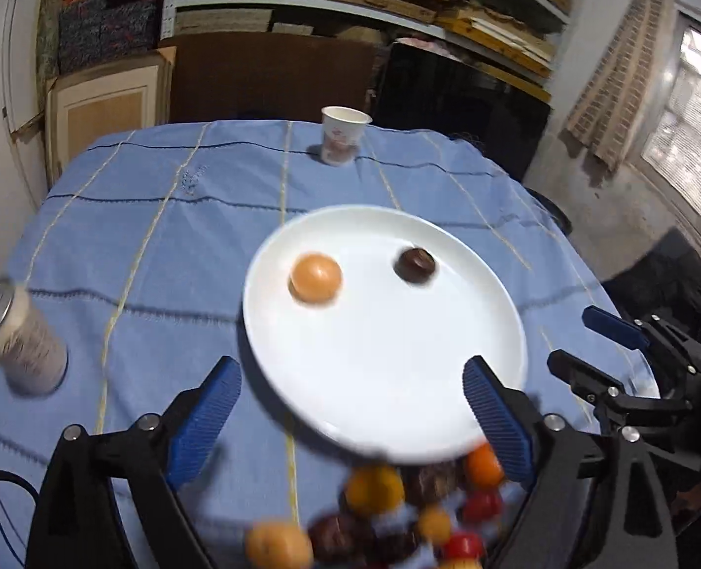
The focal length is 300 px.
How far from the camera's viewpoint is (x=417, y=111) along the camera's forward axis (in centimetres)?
114.9

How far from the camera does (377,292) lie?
29.3cm

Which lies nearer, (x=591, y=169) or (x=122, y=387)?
(x=122, y=387)

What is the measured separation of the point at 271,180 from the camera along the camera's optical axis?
392mm

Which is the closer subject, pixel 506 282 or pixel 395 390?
pixel 395 390

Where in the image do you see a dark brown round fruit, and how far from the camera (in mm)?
[415, 265], 300 mm

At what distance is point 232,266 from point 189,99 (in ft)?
3.609

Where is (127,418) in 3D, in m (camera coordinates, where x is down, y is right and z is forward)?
(0.099, -0.164, 0.163)

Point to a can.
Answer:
(18,339)

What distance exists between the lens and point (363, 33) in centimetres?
96.8

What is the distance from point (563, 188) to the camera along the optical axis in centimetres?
132.7

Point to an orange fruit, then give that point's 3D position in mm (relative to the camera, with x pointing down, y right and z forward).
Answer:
(316, 278), at (-5, -28, 252)

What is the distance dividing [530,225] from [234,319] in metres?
0.502

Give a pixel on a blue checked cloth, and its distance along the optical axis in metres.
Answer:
[168, 231], 0.291 metres

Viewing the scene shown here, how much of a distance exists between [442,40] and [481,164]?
0.970 meters

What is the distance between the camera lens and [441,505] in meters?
0.168

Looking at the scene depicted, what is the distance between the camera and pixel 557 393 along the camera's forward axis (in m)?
0.261

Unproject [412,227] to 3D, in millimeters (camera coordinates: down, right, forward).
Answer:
(-65, 70, 335)

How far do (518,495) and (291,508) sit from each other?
0.187m

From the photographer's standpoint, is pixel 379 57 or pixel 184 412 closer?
pixel 184 412

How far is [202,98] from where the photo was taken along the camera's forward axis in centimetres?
94.1
